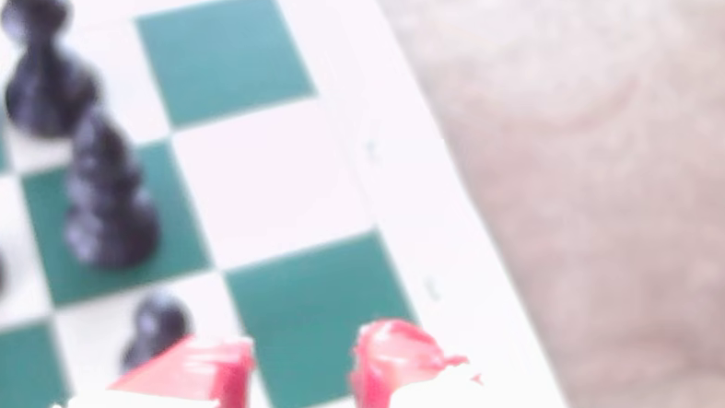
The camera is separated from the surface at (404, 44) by 0.285 m.
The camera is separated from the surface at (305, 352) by 0.238 m.
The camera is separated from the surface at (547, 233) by 0.260 m.
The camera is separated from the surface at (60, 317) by 0.236 m.
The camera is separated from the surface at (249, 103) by 0.269 m.
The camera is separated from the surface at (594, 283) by 0.255 m.
